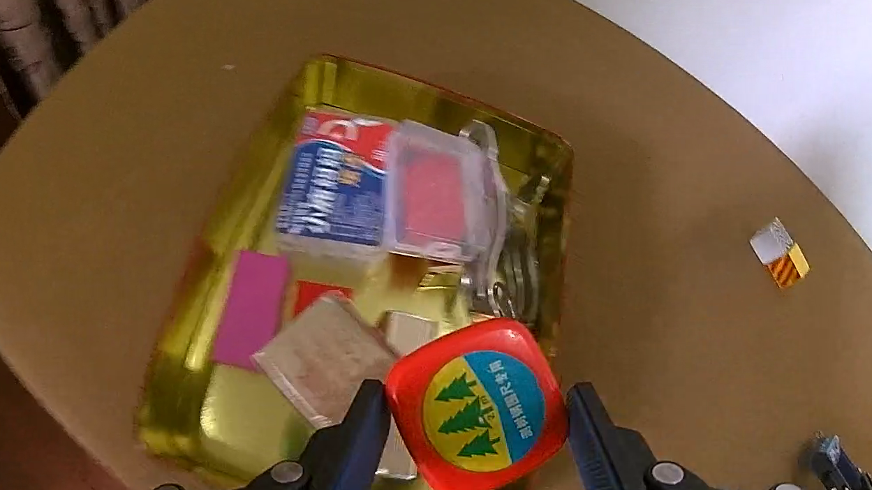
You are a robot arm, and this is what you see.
Q1. If the image were flipped vertically, which would be further left, the red square tape measure or the pale block at (324, 358)?
A1. The pale block.

Q2. Suppose a detector swapped the horizontal pixel positions of the red square tape measure and the blue-and-white pack, with x growing rightward. Would the x-value it gives the red square tape measure be too small or too large?
A2. Too small.

Q3. If the picture were flipped upside down, would the magenta card at (254, 309) be above the red square tape measure?
A3. No.

Q4. If a hook dragged the magenta card at (254, 309) horizontally until it reached the nearer side edge of the picture, would it move right or left?
A4. Left.

Q5. If you had to point to where the magenta card at (254, 309) isn't, would you point left or right of centre?
A5. Right.

